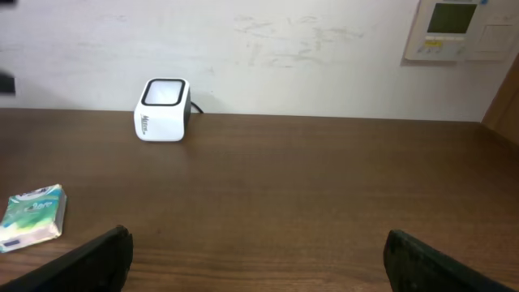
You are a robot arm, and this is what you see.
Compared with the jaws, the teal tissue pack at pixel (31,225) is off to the left.
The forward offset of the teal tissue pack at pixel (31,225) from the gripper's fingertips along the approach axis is 5.7 inches.
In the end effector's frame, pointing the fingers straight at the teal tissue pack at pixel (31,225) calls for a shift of 9.6 inches left and 4.9 inches down.
